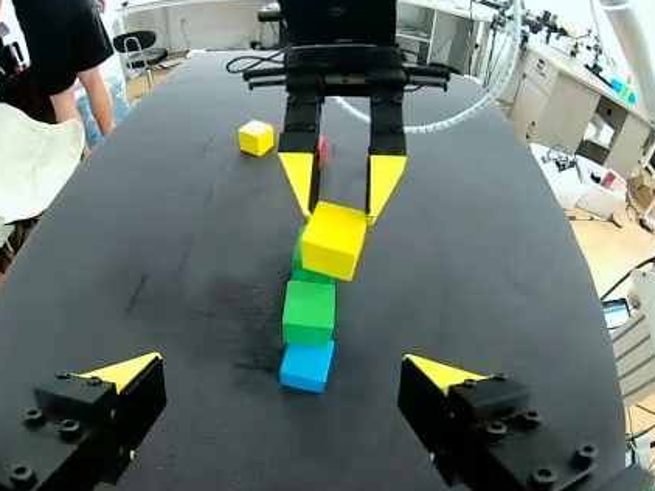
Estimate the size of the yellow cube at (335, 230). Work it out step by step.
Actual size: about 3.9 cm
Edge pixels: (323, 272), (342, 207)
Size in pixels = sqrt((342 - 323)^2 + (272 - 207)^2) = 68 px
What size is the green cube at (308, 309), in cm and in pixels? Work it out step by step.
Actual size: about 3.9 cm
Edge pixels: (308, 283), (308, 345)
Size in pixels = 345 - 283 = 62 px
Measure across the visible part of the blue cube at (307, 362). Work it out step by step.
Actual size: about 2.9 cm
Edge pixels: (284, 357), (328, 368)
Size in pixels = sqrt((328 - 284)^2 + (368 - 357)^2) = 45 px
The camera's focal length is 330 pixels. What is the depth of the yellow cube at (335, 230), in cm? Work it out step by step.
Distance = focal length * actual size / size in pixels = 330 * 3.9 / 68 = 18.9 cm
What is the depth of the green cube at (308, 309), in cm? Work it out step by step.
Distance = focal length * actual size / size in pixels = 330 * 3.9 / 62 = 20.8 cm
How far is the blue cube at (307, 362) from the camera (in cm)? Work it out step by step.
Distance = focal length * actual size / size in pixels = 330 * 2.9 / 45 = 21.3 cm
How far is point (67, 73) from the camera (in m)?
1.009
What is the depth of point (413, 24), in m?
2.219
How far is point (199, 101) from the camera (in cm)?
49.6
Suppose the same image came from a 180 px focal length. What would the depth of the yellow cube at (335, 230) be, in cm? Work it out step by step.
Distance = focal length * actual size / size in pixels = 180 * 3.9 / 68 = 10.3 cm
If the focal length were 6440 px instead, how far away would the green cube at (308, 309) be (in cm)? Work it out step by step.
Distance = focal length * actual size / size in pixels = 6440 * 3.9 / 62 = 405.1 cm
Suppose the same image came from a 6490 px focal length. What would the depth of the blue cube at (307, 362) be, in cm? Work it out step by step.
Distance = focal length * actual size / size in pixels = 6490 * 2.9 / 45 = 418.2 cm
